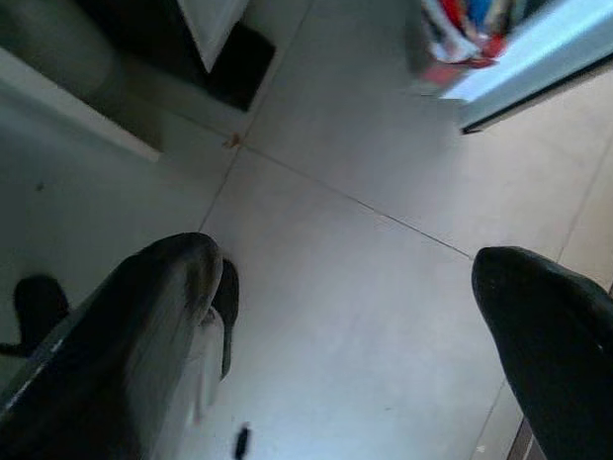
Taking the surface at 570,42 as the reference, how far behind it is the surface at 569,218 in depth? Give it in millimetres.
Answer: The gap is 302 millimetres.
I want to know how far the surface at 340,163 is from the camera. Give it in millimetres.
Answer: Roughly 674 millimetres.
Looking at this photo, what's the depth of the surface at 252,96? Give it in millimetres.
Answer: Estimated at 653 millimetres.
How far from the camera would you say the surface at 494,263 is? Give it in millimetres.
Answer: Close to 92 millimetres.
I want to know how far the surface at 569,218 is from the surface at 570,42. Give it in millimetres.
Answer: Close to 403 millimetres.
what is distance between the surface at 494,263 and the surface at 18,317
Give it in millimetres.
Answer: Close to 751 millimetres.
